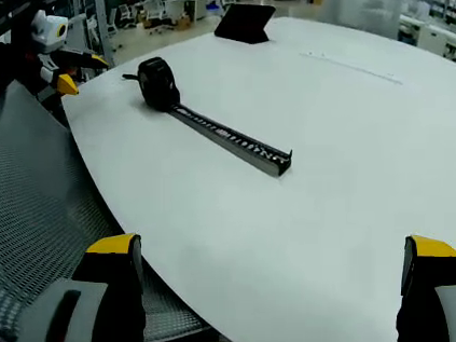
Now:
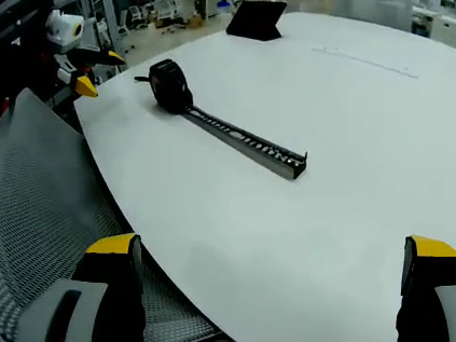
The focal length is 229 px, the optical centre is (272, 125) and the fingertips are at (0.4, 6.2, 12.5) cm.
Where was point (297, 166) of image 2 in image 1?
[282, 163]
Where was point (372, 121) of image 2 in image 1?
[357, 124]
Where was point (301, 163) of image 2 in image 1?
[286, 160]
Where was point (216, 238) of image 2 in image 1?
[203, 234]
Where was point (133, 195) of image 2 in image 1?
[120, 191]
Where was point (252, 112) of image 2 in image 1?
[240, 111]
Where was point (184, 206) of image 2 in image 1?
[171, 202]
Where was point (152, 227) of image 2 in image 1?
[141, 222]
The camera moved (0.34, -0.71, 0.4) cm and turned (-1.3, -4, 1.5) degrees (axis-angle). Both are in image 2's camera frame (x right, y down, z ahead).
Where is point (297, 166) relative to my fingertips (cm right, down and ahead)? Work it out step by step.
In image 1: (282, 163)
Lens distortion: small
With the camera's turn undone = (282, 163) rotated by (1.3, 4, -1.5) degrees = (299, 157)
Shift in y = 157 − 166 = -9 px, too small to triangulate
Estimated depth ≈ 24.6 cm
Right of the camera = (x − centre x) × depth / focal length = (297 − 272) × 24.6 / 229 = 2.7 cm
Down from the camera = (y − centre y) × depth / focal length = (166 − 125) × 24.6 / 229 = 4.4 cm
Offset = (right, down, depth) − fingertips = (2.7, 4.4, 24.6) − (0.4, 6.2, 12.5) = (2.3, -1.8, 12.1) cm
Would closing now pinch that exact spot? no
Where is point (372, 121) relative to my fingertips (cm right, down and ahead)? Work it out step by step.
In image 1: (357, 124)
Lens distortion: small
With the camera's turn undone = (357, 124) rotated by (1.3, 4, -1.5) degrees = (376, 116)
Shift in y = 116 − 121 = -5 px, too small to triangulate
Estimated depth ≈ 31.8 cm
Right of the camera ≈ 14.8 cm
Down from the camera ≈ -0.6 cm
Offset = (right, down, depth) − fingertips = (14.8, -0.6, 31.8) − (0.4, 6.2, 12.5) = (14.4, -6.8, 19.3) cm
Would closing now pinch that exact spot? no
